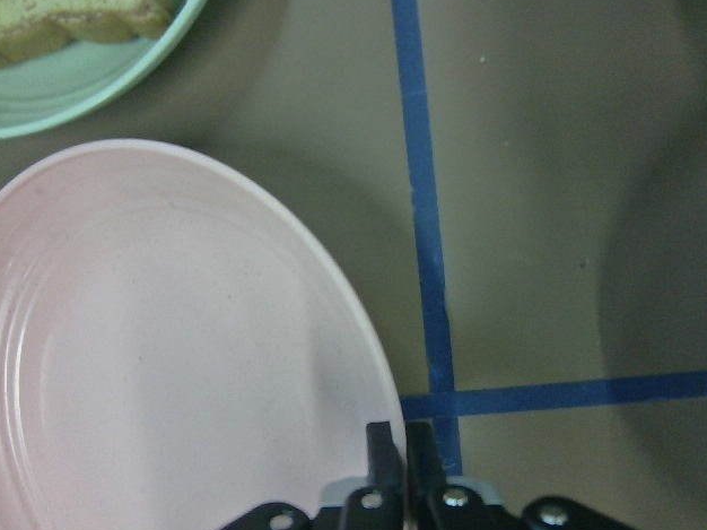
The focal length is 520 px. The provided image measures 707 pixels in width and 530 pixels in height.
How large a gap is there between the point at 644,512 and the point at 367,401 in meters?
0.126

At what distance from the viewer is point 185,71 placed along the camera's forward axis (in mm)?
214

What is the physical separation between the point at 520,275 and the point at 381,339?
60 millimetres

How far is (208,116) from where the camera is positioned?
0.703 feet

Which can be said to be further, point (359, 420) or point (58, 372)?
point (58, 372)

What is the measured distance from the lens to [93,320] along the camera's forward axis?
20.6 cm

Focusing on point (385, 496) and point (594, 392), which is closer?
point (385, 496)

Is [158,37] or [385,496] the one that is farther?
[158,37]

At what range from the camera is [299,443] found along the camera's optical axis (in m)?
0.182

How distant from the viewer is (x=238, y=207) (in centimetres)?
17.5

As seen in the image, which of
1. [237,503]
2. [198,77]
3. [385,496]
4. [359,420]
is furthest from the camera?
[198,77]

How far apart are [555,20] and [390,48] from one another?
0.206 feet

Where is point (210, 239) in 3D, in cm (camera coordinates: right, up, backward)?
(-5.0, 0.9, -18.5)

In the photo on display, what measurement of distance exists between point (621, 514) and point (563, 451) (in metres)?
0.033

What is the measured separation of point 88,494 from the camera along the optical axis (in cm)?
20.9

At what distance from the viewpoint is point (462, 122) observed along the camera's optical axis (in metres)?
0.203

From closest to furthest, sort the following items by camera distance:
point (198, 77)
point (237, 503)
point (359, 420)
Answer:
point (359, 420) → point (237, 503) → point (198, 77)

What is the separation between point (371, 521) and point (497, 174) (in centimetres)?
14.0

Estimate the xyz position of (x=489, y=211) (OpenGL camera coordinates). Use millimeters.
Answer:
(53, 21, -203)

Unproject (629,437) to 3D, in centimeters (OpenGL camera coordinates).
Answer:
(10.6, -6.7, -20.0)

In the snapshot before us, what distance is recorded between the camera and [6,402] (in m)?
0.212

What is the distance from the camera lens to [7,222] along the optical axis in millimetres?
187
